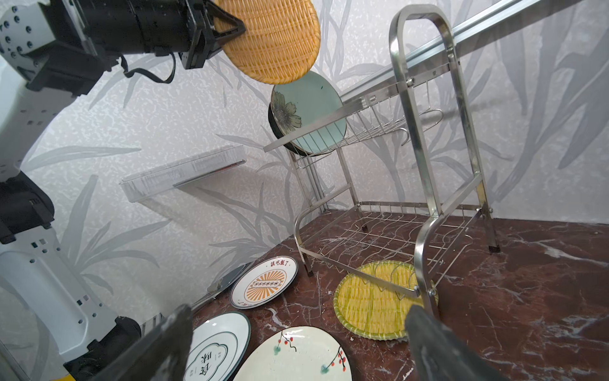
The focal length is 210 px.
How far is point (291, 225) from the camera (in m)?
0.962
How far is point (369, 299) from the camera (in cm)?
40.7
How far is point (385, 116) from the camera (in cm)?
64.7
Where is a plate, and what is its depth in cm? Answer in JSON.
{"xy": [267, 279], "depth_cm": 61.6}
